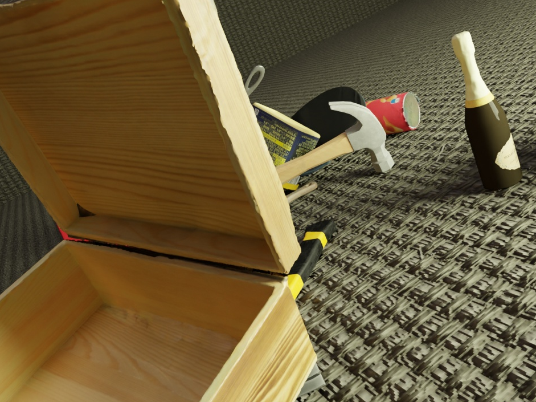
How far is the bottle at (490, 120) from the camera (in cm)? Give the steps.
Opposite edges: (461, 32), (505, 188)
Physical span ≈ 18.5 cm
Span in the image = √((505 − 461)² + (188 − 32)²) = 162 px
Focal length ≈ 520 px
Depth = focal length × physical span ÷ span in the image = 520 × 18.5 ÷ 162 = 59.4 cm
